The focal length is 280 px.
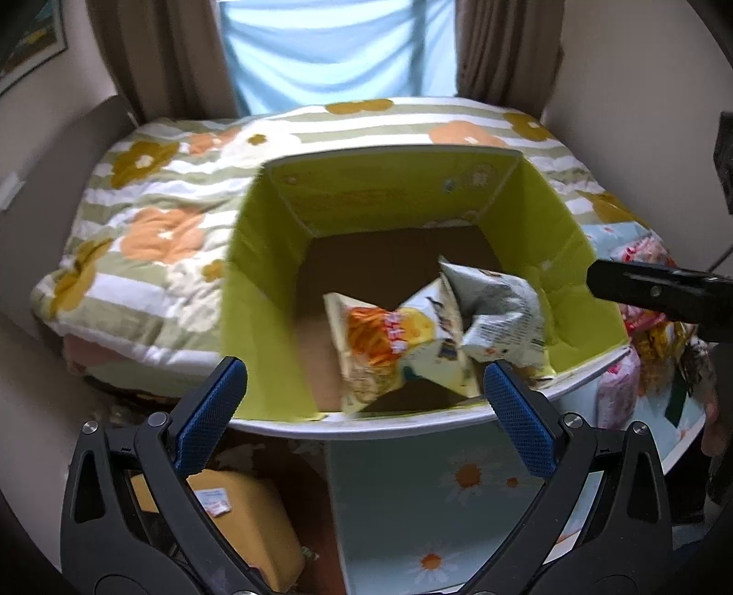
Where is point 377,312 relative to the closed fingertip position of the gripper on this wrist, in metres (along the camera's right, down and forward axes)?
(0.010, -0.009, 0.102)

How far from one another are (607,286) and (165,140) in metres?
1.315

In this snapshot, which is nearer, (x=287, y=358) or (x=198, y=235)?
(x=287, y=358)

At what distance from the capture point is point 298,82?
3.643 ft

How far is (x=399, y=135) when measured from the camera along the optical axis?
84.8cm

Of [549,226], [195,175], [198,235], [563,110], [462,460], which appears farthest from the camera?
[563,110]

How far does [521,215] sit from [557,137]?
126.6 centimetres

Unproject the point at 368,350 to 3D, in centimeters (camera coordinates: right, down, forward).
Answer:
(0.2, 5.6, 22.2)

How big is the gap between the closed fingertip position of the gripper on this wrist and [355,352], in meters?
0.103

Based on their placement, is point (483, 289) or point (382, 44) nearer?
point (483, 289)

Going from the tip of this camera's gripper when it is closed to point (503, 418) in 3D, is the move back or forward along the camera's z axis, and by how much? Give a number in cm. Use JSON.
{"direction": "back", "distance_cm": 4.4}

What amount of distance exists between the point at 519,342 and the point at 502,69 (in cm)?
141.2

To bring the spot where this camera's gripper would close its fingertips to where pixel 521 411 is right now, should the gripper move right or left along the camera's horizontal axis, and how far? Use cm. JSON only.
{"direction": "right", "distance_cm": 5.1}

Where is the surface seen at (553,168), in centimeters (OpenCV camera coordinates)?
(66.1, -39.4, 77.6)

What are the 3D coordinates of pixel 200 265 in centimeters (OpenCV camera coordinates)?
(-37.8, -3.4, 56.7)

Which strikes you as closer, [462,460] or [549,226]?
[462,460]

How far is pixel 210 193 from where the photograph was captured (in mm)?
724

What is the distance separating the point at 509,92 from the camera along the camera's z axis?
1.068 meters

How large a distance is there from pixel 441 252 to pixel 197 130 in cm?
117.4

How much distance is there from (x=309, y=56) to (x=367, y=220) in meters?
1.214

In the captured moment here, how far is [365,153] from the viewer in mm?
270

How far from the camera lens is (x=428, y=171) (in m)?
0.293

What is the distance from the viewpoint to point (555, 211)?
23.9cm

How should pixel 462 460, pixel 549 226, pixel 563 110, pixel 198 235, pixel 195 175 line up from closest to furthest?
pixel 462 460 → pixel 549 226 → pixel 198 235 → pixel 195 175 → pixel 563 110

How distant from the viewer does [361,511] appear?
0.196 meters

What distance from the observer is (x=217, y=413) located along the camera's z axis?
7.9 cm

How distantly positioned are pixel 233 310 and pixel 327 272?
0.509 feet
